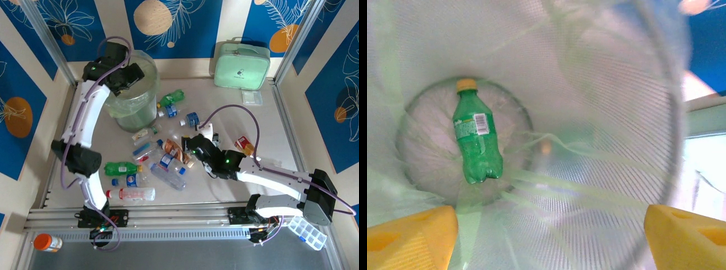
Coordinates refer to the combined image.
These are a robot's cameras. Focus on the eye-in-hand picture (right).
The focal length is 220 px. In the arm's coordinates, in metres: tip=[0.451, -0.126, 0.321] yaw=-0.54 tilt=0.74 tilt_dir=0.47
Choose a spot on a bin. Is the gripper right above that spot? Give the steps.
Bin: at (608, 84)
Going straight down, the gripper lands at: (474, 183)
Offset right in the image ≈ 0.105 m
Offset up in the image ≈ 0.104 m
Image right, in the arm's axes = (cos(yaw), sin(yaw)) = (cos(-0.54), sin(-0.54)) = (0.858, -0.514)
Image up, in the arm's axes = (-sin(yaw), cos(yaw)) = (0.514, 0.858)
Move = offset right * image right + offset up * image up = 0.105 * (0.858, -0.514) + 0.104 * (0.514, 0.858) = (0.144, 0.035) m
Goal = tip + move = (0.451, -0.126) + (0.144, 0.035) = (0.595, -0.091) m
Distance to move = sqrt(0.144^2 + 0.035^2) = 0.148 m
Lined up (within 0.02 m)? 0.148 >= 0.02, so no
